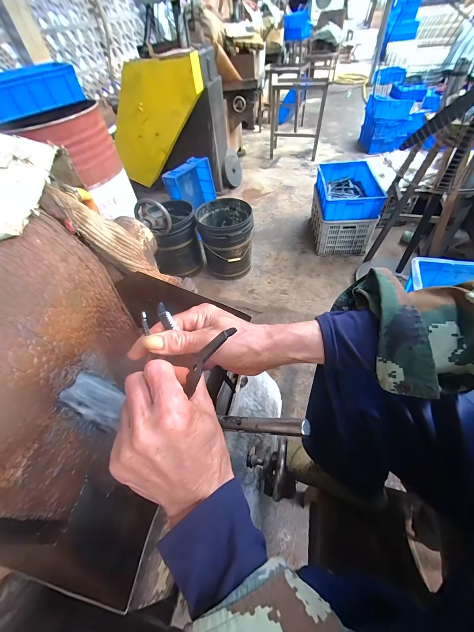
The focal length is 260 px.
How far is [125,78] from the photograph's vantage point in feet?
6.244

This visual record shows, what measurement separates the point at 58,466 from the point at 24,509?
6.8 cm

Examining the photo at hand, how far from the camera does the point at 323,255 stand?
1.958m

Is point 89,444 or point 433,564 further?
point 433,564

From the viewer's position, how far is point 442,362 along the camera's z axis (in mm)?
262

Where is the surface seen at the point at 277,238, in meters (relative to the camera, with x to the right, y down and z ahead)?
(0.348, -0.658, 2.219)

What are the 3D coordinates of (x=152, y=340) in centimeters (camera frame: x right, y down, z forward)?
(-8.1, 2.3, 25.0)

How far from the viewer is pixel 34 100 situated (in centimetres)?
142.3

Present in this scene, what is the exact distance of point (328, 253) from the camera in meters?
1.960

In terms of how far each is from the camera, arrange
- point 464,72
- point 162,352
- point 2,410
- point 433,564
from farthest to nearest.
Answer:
point 464,72 > point 433,564 > point 2,410 > point 162,352

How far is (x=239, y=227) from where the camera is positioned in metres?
1.567

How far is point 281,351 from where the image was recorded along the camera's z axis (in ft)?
0.886

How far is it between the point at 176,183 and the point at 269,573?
2168 millimetres

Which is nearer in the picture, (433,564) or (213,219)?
(433,564)

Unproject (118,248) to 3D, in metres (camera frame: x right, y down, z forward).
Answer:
(-0.233, -0.133, 0.511)

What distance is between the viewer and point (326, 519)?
60.8cm

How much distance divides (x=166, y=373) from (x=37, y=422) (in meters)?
0.314

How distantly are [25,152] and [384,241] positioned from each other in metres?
2.291

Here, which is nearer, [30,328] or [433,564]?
[30,328]

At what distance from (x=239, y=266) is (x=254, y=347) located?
1.570m

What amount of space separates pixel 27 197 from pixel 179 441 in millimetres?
478

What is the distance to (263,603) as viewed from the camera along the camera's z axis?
0.162m

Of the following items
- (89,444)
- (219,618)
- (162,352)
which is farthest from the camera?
(89,444)
